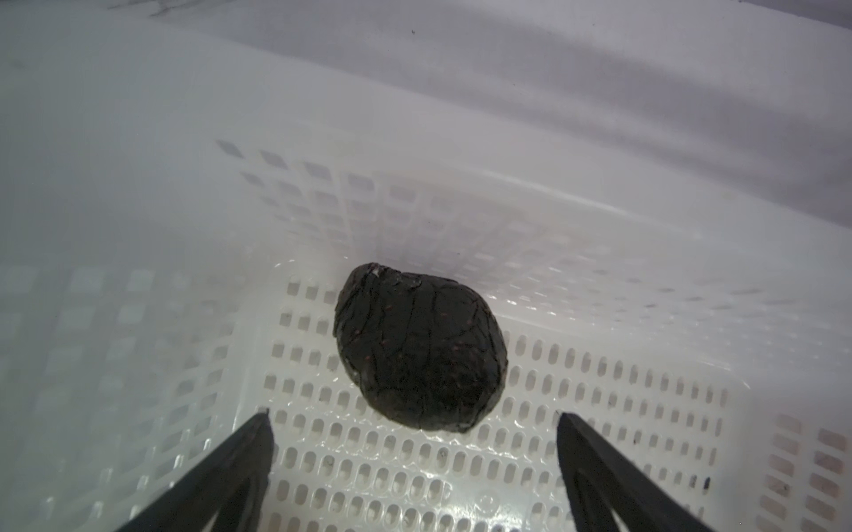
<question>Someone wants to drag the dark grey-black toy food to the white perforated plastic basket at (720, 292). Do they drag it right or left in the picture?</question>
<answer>right</answer>
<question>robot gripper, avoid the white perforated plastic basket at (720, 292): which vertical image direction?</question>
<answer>down</answer>
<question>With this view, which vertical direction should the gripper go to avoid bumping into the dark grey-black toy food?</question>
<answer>down</answer>
